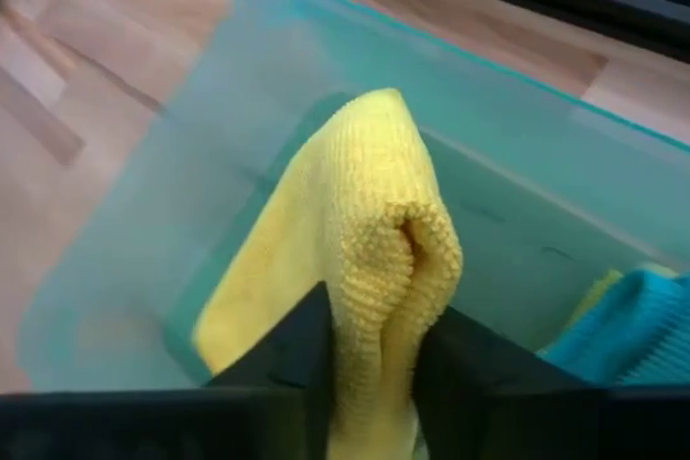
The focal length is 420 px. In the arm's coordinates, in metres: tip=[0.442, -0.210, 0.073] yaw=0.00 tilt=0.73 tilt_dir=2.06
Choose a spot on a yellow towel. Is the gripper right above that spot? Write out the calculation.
Yellow towel: pixel (337, 243)
Where the gripper would land: (375, 297)
Gap right in the picture ≈ 0.003 m
Gap up in the picture ≈ 0.007 m
Picture right, in the arm's axes = (cos(yaw), sin(yaw)) = (cos(0.00), sin(0.00)) = (1.000, 0.000)
Picture up, in the arm's axes = (-sin(yaw), cos(yaw)) = (0.000, 1.000)
Move = gap right · picture right + gap up · picture up = 0.003 · (1.000, 0.000) + 0.007 · (0.000, 1.000) = (0.003, 0.007) m
Goal = tip + move = (0.442, -0.210) + (0.003, 0.007) = (0.445, -0.203) m
Distance to move = √(0.003² + 0.007²) = 0.008 m
Lined up (within 0.02 m)? 0.008 < 0.02, so yes
